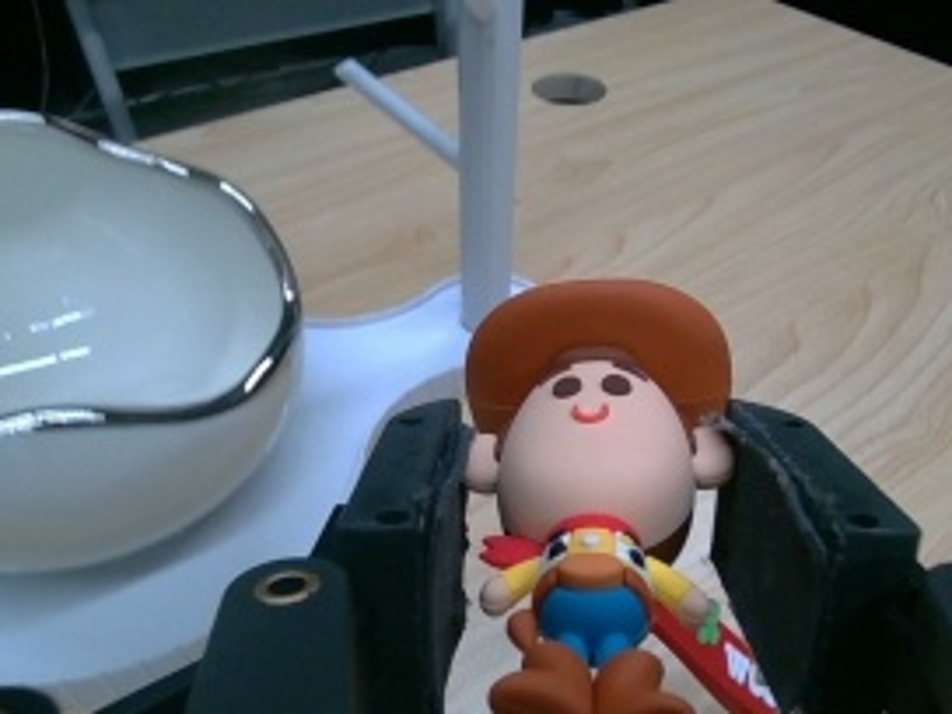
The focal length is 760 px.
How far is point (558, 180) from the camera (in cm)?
41.8
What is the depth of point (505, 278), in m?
0.289
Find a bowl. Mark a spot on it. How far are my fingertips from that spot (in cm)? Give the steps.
Where the fingertips would meet: at (583, 470), depth ≈ 11.4 cm
Bowl: at (40, 306), depth ≈ 25.1 cm
Forward = object depth − fingertip depth = 25.1 − 11.4 = 13.7 cm
Right of the fingertips ≈ -16.8 cm
Down from the fingertips ≈ -4.6 cm
Total distance = √(forward² + right² + down²) = √(13.7² + (-16.8)² + (-4.6)²) = 22.2 cm
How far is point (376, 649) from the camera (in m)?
0.077
